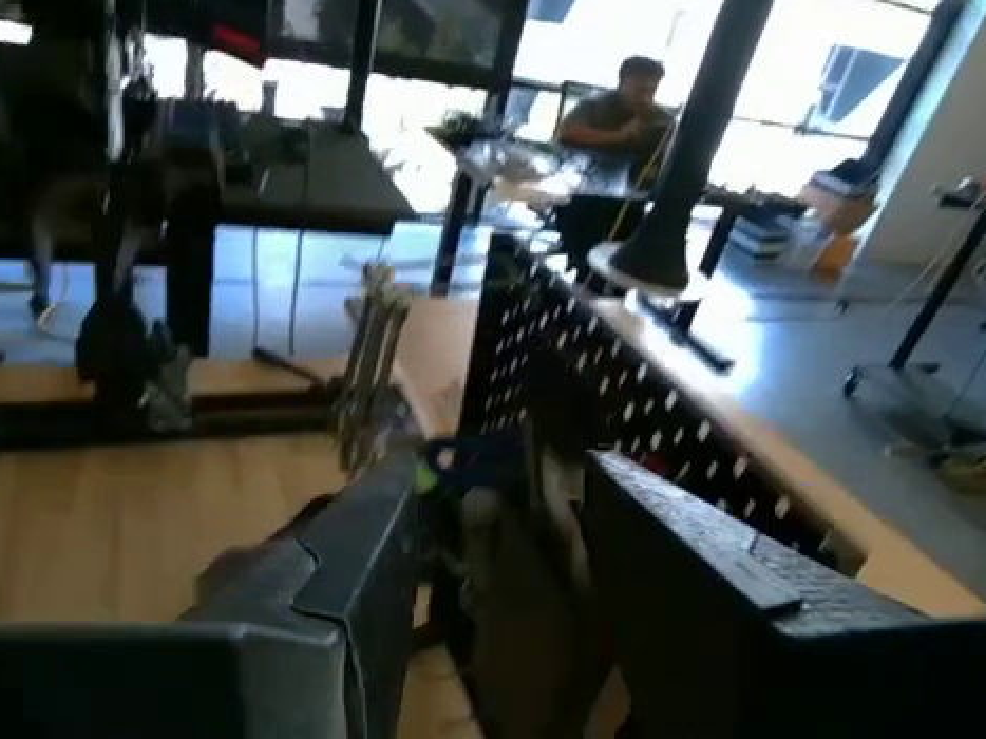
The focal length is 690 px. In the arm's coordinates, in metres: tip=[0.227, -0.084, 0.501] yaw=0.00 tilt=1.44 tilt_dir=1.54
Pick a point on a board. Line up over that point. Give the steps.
Board: at (640, 404)
Going straight down, the gripper lands: below the picture
Offset right in the picture ≈ 0.113 m
Offset up in the picture ≈ 0.211 m
Picture right, in the arm's axes = (cos(yaw), sin(yaw)) = (cos(0.00), sin(0.00)) = (1.000, 0.000)
Picture up, in the arm's axes = (-sin(yaw), cos(yaw)) = (0.000, 1.000)
Move = offset right × picture right + offset up × picture up = 0.113 × (1.000, 0.000) + 0.211 × (0.000, 1.000) = (0.113, 0.211) m
Target = tip + move = (0.227, -0.084) + (0.113, 0.211) = (0.340, 0.127) m
Length of the move = √(0.113² + 0.211²) = 0.239 m
Lined up before the move (within 0.02 m)? 0.239 ≥ 0.02, so no
